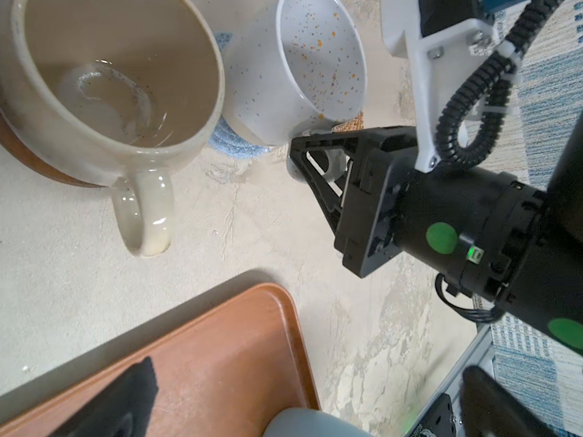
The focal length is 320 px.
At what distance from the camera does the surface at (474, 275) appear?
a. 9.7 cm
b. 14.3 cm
b. 14.3 cm
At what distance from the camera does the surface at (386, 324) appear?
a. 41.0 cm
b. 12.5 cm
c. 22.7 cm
a. 41.0 cm
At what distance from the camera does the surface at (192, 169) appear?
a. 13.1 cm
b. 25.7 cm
b. 25.7 cm
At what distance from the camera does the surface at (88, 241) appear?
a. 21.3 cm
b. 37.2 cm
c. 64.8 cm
a. 21.3 cm
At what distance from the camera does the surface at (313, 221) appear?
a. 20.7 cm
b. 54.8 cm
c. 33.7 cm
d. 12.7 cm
c. 33.7 cm
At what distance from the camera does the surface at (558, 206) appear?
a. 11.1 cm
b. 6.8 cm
a. 11.1 cm
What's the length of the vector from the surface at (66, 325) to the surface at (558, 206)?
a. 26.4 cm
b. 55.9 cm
a. 26.4 cm
